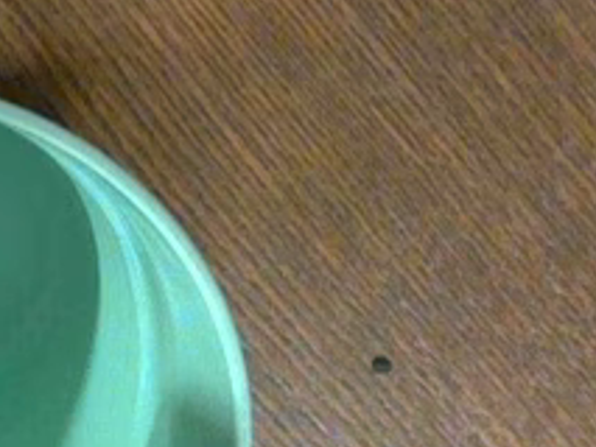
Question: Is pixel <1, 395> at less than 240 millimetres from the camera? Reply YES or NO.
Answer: YES

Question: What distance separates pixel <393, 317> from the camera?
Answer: It's about 189 millimetres away.

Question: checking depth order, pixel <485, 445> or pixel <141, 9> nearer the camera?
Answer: Pixel <141, 9> is the nearer one.

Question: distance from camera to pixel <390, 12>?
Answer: Around 177 millimetres.

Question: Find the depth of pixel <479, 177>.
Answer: 188 millimetres or so.

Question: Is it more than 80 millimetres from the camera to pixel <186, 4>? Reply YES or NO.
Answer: YES

